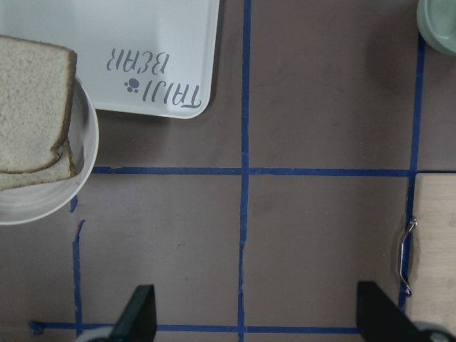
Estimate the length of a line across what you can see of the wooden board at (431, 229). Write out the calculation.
Actual size ≈ 21.9 cm
Opposite edges: (431, 174), (431, 322)
Apparent size = 322 − 174 = 148 px
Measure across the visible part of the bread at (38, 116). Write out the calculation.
Actual size ≈ 12.0 cm
Opposite edges: (38, 42), (38, 170)
Apparent size = 170 − 42 = 128 px
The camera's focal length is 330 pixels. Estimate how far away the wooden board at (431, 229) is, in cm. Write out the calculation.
Distance = focal length × actual size / apparent size = 330 × 21.9 / 148 = 48.8 cm
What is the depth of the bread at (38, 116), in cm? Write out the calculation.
Distance = focal length × actual size / apparent size = 330 × 12.0 / 128 = 30.9 cm
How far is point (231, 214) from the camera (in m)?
0.477
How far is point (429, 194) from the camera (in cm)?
46.0
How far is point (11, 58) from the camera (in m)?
0.295
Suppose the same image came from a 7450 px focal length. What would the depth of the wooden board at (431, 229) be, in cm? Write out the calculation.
Distance = focal length × actual size / apparent size = 7450 × 21.9 / 148 = 1102.4 cm
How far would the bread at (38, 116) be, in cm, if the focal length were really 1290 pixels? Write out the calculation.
Distance = focal length × actual size / apparent size = 1290 × 12.0 / 128 = 120.9 cm
